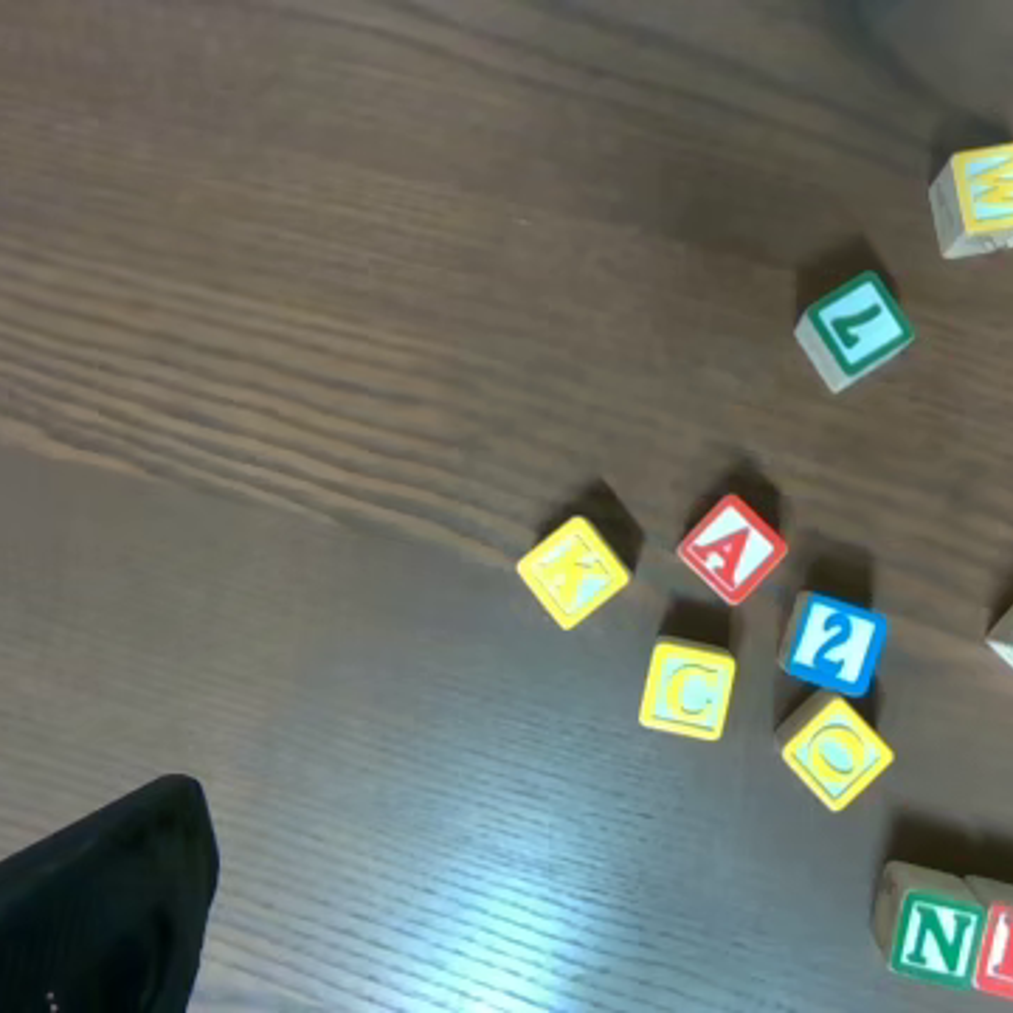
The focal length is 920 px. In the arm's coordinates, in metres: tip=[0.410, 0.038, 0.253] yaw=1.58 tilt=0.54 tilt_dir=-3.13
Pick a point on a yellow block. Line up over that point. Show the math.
Yellow block: pixel (690, 671)
Going straight down, the gripper lands at: (644, 653)
Gap right in the image: about 0.016 m
Gap up in the image: about -0.004 m
Image right, in the arm's axes = (cos(yaw), sin(yaw)) = (cos(1.58), sin(1.58)) = (-0.009, 1.000)
Image up, in the arm's axes = (-sin(yaw), cos(yaw)) = (-1.000, -0.009)
Move = gap right * image right + gap up * image up = 0.016 * (-0.009, 1.000) + (-0.004) * (-1.000, -0.009) = (0.004, 0.016) m
Target = tip + move = (0.410, 0.038) + (0.004, 0.016) = (0.414, 0.054) m
Length of the move = sqrt(0.004^2 + 0.016^2) = 0.016 m
Lined up to begin with (within 0.02 m)? 0.016 < 0.02, so yes
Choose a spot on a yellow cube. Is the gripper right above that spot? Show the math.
Yellow cube: pixel (572, 572)
Going straight down, the gripper lands at: (644, 653)
Gap right in the image: about -0.026 m
Gap up in the image: about 0.030 m
Image right, in the arm's axes = (cos(yaw), sin(yaw)) = (cos(1.58), sin(1.58)) = (-0.009, 1.000)
Image up, in the arm's axes = (-sin(yaw), cos(yaw)) = (-1.000, -0.009)
Move = gap right * image right + gap up * image up = -0.026 * (-0.009, 1.000) + 0.030 * (-1.000, -0.009) = (-0.030, -0.026) m
Target = tip + move = (0.410, 0.038) + (-0.030, -0.026) = (0.380, 0.012) m
Length of the move = sqrt((-0.030)^2 + (-0.026)^2) = 0.040 m
Lined up (within 0.02 m)? 0.040 >= 0.02, so no
